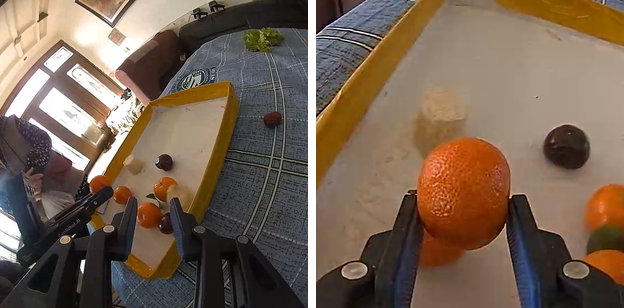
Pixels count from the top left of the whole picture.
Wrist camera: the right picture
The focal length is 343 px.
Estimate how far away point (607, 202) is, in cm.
16.6
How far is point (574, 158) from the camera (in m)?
0.199
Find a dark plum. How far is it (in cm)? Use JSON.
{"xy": [565, 147], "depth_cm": 19.7}
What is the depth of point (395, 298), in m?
0.071
